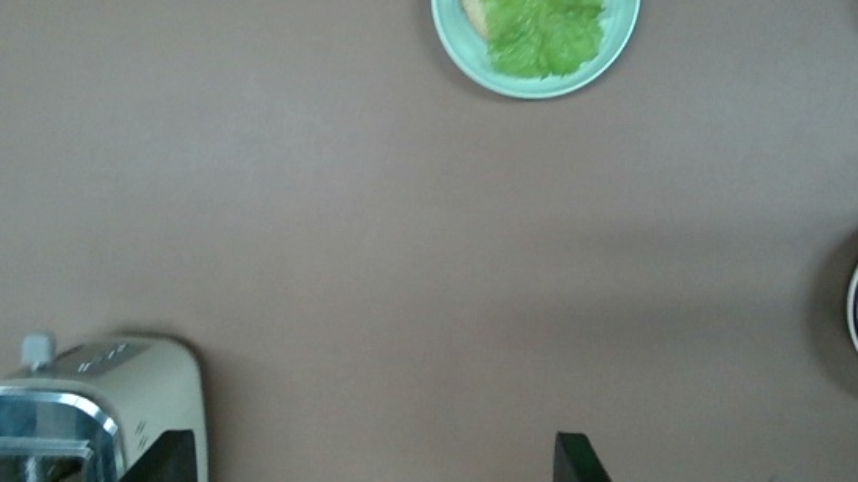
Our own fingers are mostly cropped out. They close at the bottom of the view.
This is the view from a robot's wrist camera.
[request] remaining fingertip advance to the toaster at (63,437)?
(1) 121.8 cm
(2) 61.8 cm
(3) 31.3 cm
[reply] 3
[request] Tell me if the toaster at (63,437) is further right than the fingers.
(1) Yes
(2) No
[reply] 2
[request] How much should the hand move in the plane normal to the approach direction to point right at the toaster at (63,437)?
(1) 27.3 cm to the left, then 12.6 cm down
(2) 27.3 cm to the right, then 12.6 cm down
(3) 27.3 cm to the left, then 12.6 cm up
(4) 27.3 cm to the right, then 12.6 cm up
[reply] 1
